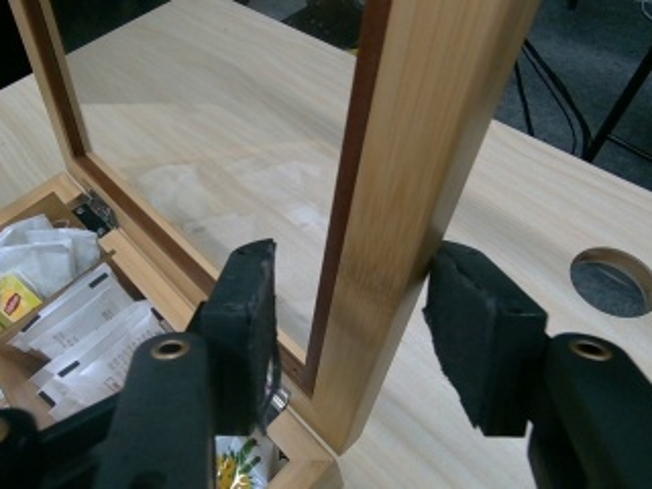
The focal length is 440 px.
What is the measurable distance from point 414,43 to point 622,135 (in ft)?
4.557

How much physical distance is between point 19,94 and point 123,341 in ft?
1.242

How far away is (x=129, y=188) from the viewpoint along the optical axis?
225mm

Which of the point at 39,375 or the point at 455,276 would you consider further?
the point at 39,375

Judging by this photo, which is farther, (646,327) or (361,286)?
(646,327)

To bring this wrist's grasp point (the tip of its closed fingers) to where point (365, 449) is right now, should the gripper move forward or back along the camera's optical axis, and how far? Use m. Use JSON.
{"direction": "forward", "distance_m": 0.120}

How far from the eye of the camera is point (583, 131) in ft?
4.015

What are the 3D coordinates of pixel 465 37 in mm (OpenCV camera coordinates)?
(19, -28, 61)

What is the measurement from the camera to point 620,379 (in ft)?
0.202

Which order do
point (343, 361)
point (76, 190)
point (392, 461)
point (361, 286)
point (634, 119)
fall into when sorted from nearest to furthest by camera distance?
1. point (361, 286)
2. point (343, 361)
3. point (392, 461)
4. point (76, 190)
5. point (634, 119)

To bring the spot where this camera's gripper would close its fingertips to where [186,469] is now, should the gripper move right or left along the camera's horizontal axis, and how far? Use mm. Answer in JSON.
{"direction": "left", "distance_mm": 20}

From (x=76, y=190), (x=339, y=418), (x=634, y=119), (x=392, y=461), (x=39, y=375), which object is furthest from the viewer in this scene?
(x=634, y=119)

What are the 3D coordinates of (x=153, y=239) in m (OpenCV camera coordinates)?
(-0.082, -0.002, 0.208)

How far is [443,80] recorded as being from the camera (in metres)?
0.065

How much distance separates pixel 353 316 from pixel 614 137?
1350 mm

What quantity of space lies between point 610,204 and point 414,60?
30.9cm

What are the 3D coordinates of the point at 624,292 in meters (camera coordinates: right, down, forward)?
(0.184, 0.030, 0.277)

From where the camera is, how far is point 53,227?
25.4 centimetres

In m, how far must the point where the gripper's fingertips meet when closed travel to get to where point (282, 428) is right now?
0.090

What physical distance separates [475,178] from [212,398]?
31.0cm

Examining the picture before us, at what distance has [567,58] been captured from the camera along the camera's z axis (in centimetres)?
141.2

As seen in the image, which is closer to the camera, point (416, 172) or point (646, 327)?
point (416, 172)

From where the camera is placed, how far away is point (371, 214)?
0.276ft

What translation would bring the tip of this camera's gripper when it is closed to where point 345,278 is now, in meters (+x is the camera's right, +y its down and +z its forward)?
(-0.001, 0.001, -0.015)

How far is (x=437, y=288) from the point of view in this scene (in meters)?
0.090

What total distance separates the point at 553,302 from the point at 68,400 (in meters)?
0.269

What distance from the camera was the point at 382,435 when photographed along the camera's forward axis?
9.32 inches
